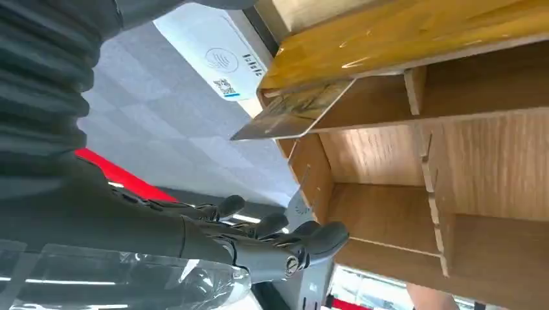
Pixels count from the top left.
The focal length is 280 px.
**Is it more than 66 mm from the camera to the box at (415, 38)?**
yes

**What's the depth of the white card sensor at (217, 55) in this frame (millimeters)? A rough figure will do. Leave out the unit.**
242

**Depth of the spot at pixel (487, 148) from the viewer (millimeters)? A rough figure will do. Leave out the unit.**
179

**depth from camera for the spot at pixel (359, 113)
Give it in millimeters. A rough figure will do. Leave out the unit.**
174

